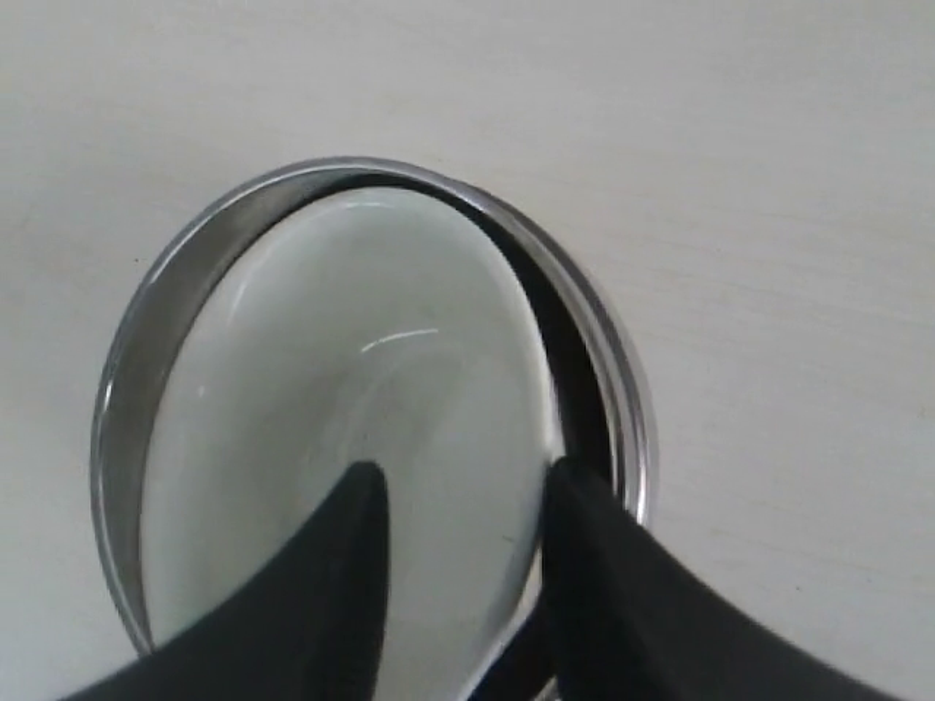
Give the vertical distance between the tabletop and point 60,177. 0.0cm
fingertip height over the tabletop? 10.6cm
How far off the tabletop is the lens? 21.9cm
